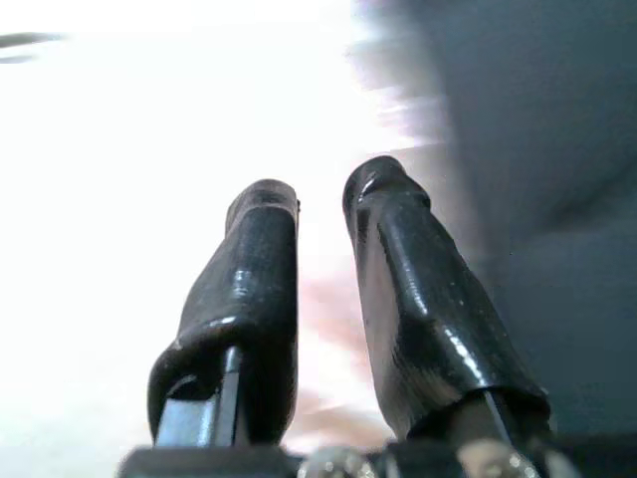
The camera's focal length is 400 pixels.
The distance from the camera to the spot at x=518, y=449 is 5.8 centimeters.
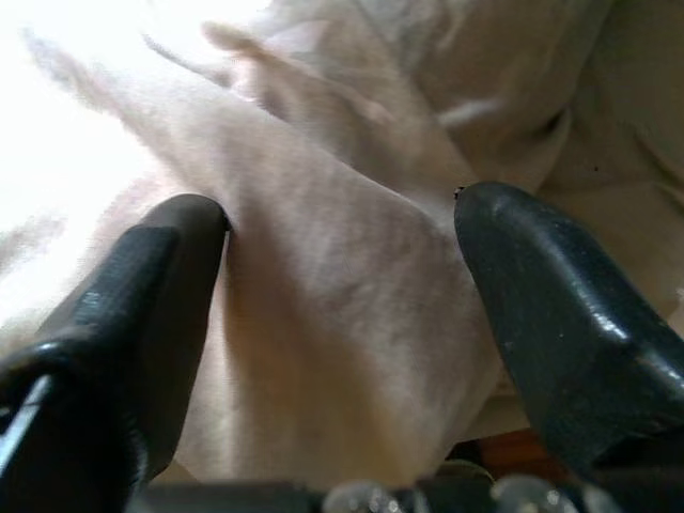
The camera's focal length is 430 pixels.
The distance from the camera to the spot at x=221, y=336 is 9.7 centimeters.
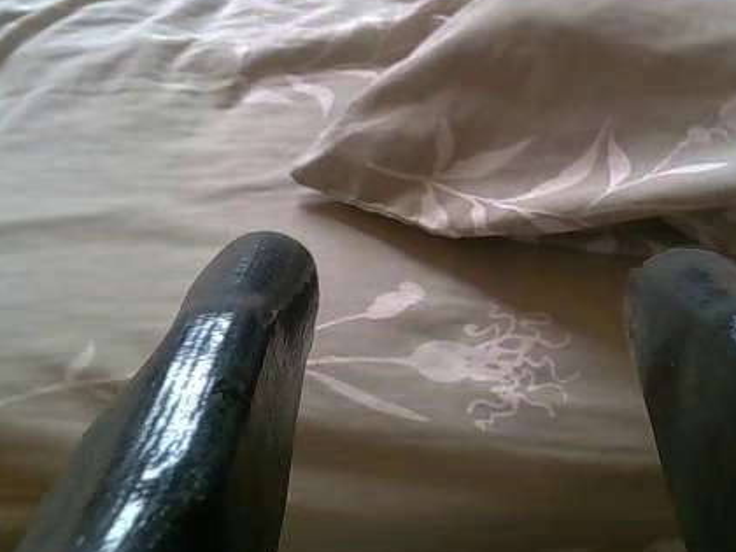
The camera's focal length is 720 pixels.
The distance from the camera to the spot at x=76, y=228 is 38.2 centimeters.
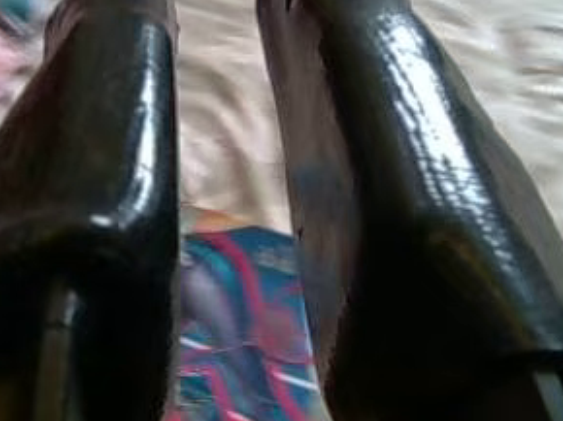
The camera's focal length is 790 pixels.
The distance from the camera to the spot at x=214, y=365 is 36.6 centimeters.
